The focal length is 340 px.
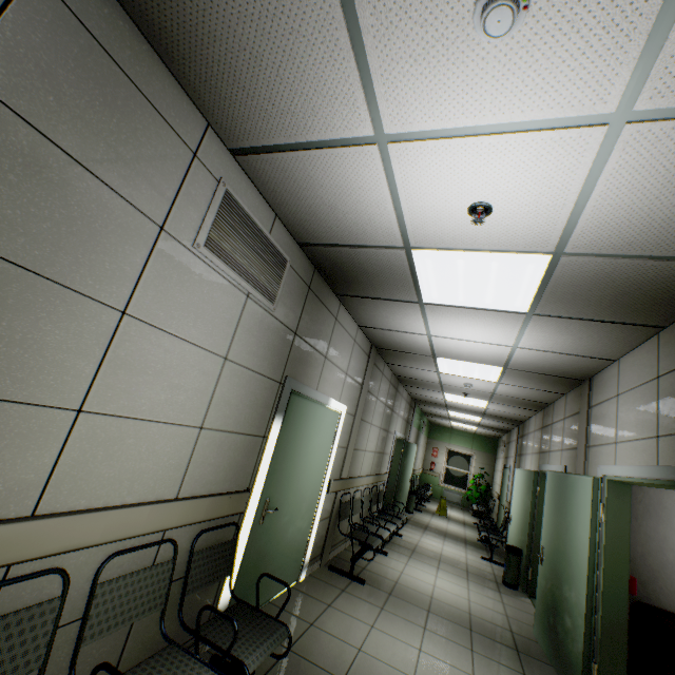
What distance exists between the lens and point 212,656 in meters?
2.48

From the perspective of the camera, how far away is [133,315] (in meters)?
1.71

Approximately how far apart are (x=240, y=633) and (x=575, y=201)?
10.7ft

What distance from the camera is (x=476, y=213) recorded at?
2049mm

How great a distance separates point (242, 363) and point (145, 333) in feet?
2.80

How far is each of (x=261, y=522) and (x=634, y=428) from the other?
11.5 feet

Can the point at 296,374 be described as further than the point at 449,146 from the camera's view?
Yes

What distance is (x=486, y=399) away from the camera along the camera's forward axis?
7.37 m

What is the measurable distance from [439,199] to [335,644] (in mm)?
3843

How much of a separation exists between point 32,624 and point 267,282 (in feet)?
7.14

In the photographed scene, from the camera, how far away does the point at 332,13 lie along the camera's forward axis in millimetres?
1269

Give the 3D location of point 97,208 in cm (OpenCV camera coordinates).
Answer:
(-105, -57, 148)

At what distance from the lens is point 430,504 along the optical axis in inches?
534

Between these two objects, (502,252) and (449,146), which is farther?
(502,252)

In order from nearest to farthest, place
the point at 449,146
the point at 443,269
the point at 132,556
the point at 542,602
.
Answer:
the point at 449,146
the point at 132,556
the point at 443,269
the point at 542,602

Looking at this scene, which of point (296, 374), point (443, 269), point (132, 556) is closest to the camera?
point (132, 556)

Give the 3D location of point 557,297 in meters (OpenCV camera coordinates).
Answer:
(1.79, -0.32, 2.75)

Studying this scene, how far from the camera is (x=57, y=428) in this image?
1.46 metres

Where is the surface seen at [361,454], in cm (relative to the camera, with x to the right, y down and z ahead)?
(42, 204, 592)

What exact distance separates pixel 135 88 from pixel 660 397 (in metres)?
4.05

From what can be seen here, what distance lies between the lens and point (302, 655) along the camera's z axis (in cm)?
283

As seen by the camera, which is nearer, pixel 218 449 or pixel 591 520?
pixel 218 449

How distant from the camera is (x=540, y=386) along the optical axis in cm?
534
